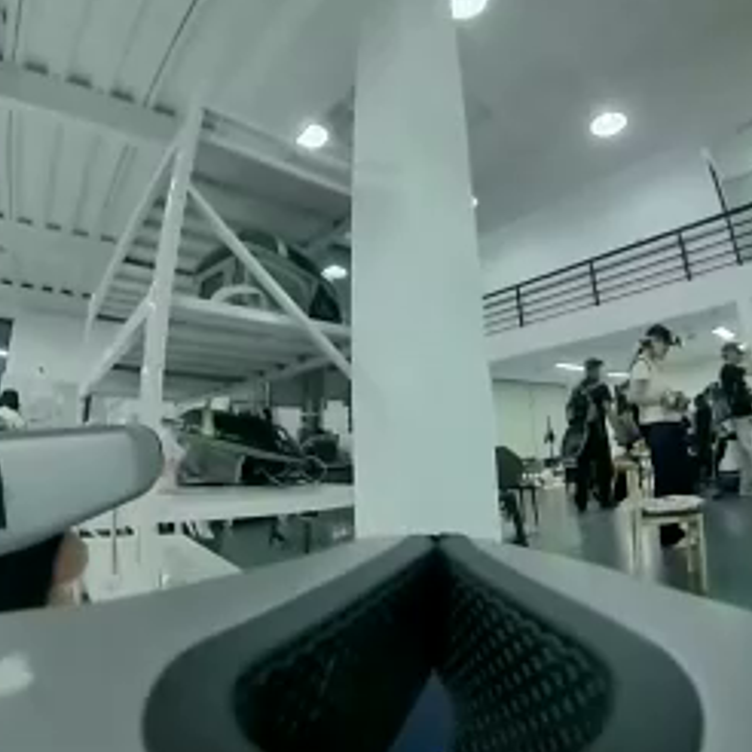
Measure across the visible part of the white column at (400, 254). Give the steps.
Physical span ≈ 30.8 cm
Opposite edges: (352, 256), (477, 252)
Span in pixels = √((477 − 352)² + (256 − 252)²) = 125 px
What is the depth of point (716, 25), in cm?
455.0
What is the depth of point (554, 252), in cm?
701.4
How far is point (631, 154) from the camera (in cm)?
668.9
